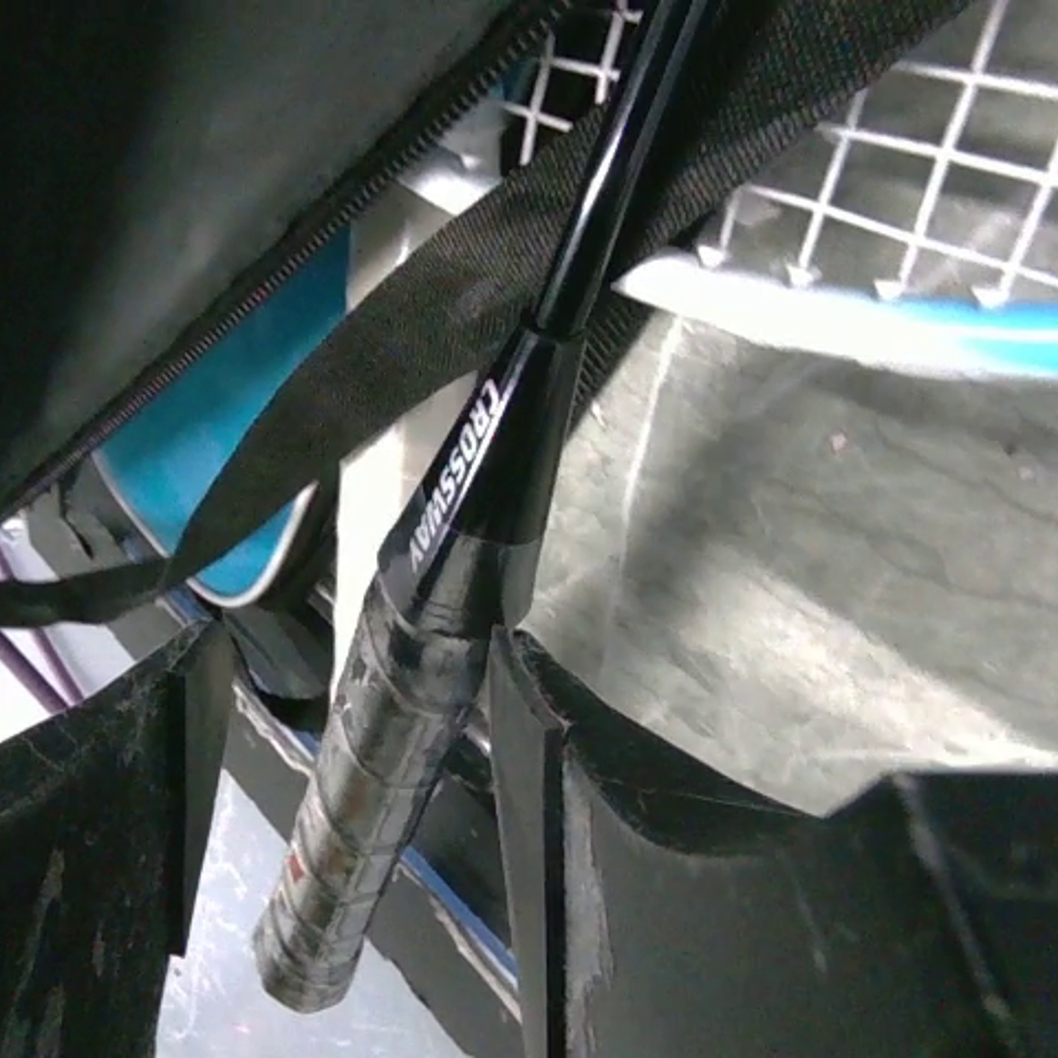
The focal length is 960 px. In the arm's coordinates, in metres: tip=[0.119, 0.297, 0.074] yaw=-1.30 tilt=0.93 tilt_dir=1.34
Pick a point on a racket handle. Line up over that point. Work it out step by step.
Racket handle: at (411, 682)
Spot straight below the gripper: (376, 638)
Gap right in the picture ~ 0.007 m
Gap up in the picture ~ -0.005 m
Picture right, in the arm's axes = (cos(yaw), sin(yaw)) = (cos(-1.30), sin(-1.30)) = (0.267, -0.964)
Picture up, in the arm's axes = (-sin(yaw), cos(yaw)) = (0.964, 0.267)
Move = gap right * picture right + gap up * picture up = 0.007 * (0.267, -0.964) + (-0.005) * (0.964, 0.267) = (-0.003, -0.008) m
Target = tip + move = (0.119, 0.297) + (-0.003, -0.008) = (0.116, 0.289) m
Length of the move = sqrt((-0.003)**2 + (-0.008)**2) = 0.009 m
Lined up before the move (within 0.02 m)? 0.009 < 0.02, so yes
